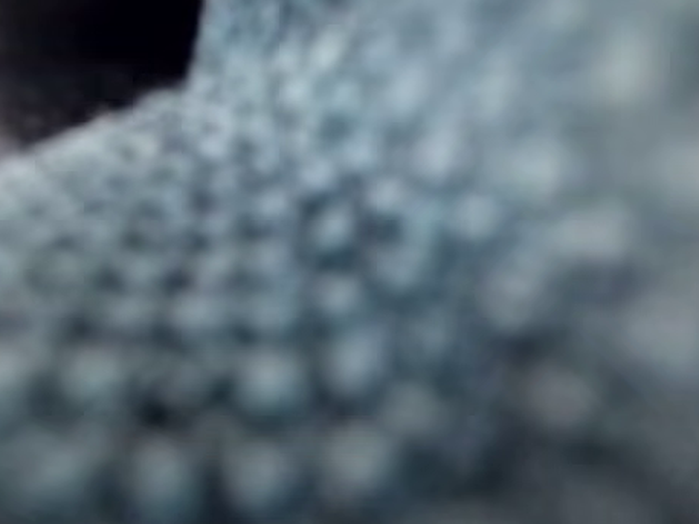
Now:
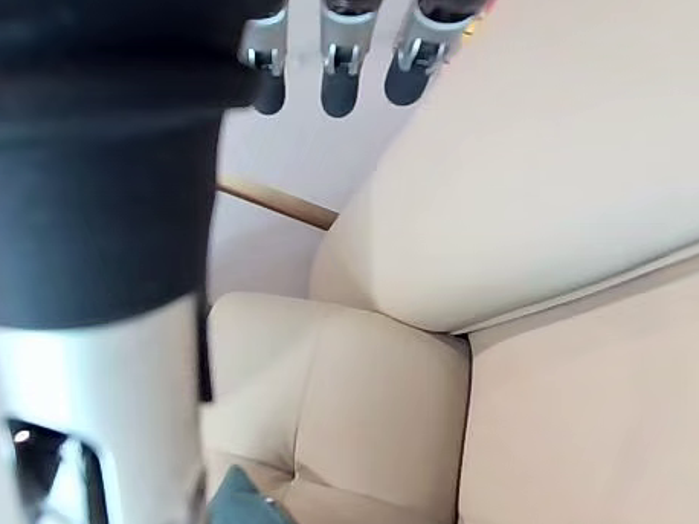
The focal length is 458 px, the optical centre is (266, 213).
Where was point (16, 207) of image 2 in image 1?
moved
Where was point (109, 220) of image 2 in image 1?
moved
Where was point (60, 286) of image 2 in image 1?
moved
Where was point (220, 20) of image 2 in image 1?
on the gripper
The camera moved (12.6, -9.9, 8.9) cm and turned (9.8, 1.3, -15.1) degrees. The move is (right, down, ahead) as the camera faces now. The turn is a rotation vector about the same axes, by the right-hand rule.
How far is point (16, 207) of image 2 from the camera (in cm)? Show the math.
Match in image 1: it moved, so can't triangulate
Depth ≈ 6.5 cm
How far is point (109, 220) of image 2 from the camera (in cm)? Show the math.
Match in image 1: it moved, so can't triangulate
Depth ≈ 6.8 cm
